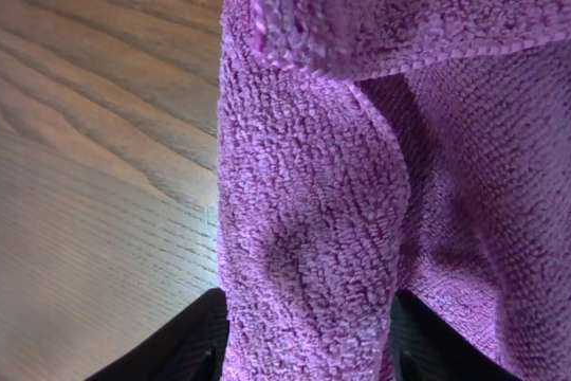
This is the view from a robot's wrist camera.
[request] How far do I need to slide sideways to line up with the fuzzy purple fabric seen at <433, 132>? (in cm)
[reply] For the fingers to line up with the fuzzy purple fabric seen at <433, 132>, the hand should shift 3.6 centimetres right.
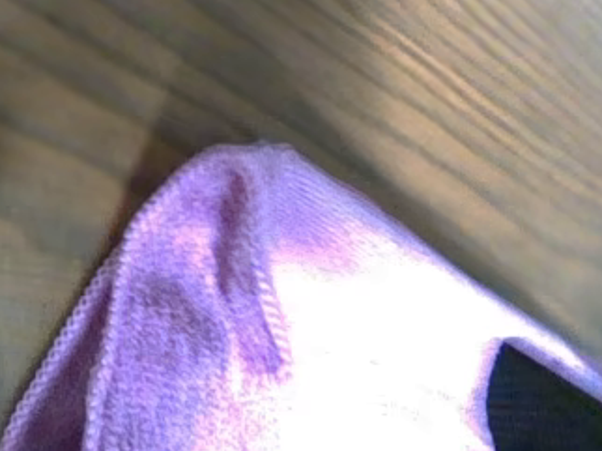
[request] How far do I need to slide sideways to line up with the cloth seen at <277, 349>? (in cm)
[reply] For the fingers to line up with the cloth seen at <277, 349>, the hand should shift 1.6 centimetres right.
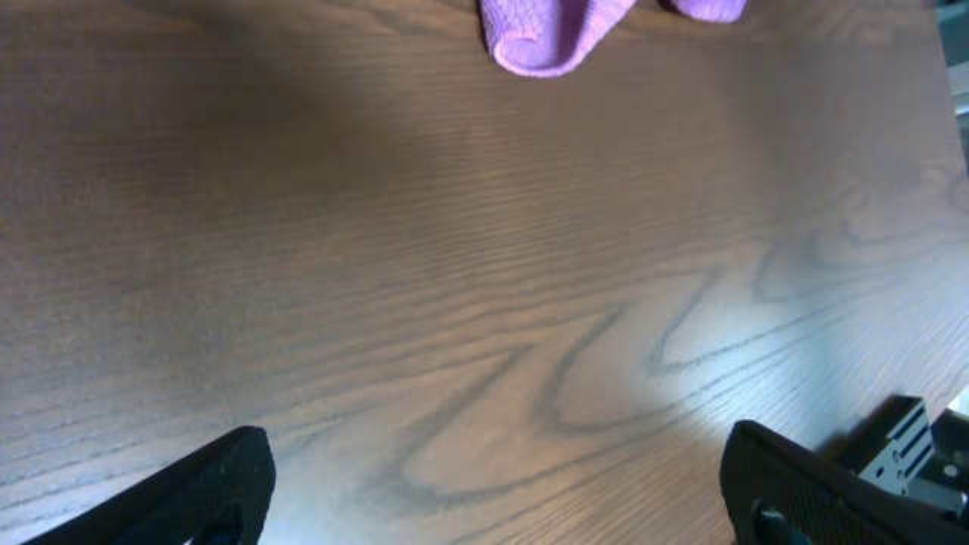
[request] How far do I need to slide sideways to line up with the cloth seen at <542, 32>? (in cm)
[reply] For the fingers to line up with the cloth seen at <542, 32>, the hand should shift 3.3 centimetres right.
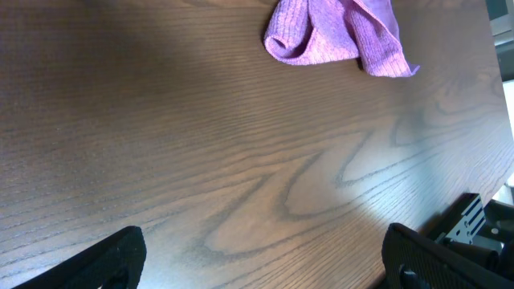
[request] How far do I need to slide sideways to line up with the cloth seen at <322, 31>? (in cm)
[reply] For the fingers to line up with the cloth seen at <322, 31>, the hand should shift 7.4 centimetres right.
